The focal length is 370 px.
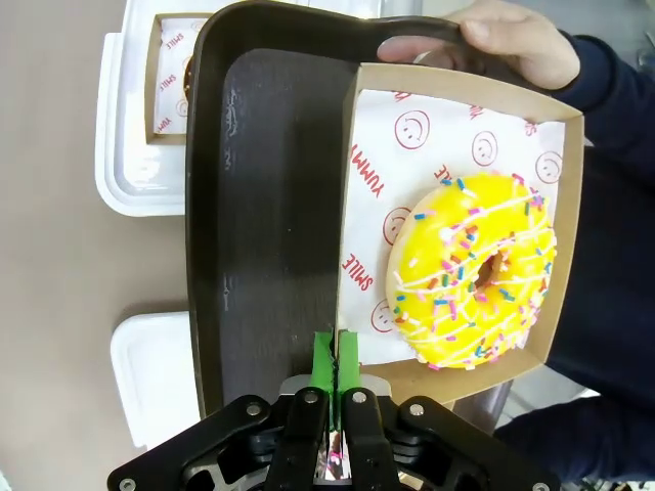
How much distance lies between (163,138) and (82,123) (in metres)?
0.092

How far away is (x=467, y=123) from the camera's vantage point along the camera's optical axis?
186 mm

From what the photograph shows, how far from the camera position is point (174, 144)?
31.9 cm

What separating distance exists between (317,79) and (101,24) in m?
0.270

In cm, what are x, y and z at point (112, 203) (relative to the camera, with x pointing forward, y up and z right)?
(30.7, 4.8, -20.4)

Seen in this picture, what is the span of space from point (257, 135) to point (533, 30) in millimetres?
185

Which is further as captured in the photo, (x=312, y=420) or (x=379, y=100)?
(x=379, y=100)

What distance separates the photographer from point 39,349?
326 mm

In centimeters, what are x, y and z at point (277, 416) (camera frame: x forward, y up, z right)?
(10.9, -5.1, -1.6)

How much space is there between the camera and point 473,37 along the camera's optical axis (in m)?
0.176

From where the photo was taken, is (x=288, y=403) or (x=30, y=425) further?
(x=30, y=425)

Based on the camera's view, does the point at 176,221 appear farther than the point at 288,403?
Yes

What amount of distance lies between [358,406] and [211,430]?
0.045 meters

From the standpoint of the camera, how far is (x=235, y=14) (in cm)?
14.4

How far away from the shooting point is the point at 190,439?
0.301ft

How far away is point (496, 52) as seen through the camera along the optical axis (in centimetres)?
18.4

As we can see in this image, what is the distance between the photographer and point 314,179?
21.1 cm

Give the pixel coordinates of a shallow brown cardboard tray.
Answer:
[570, 236]
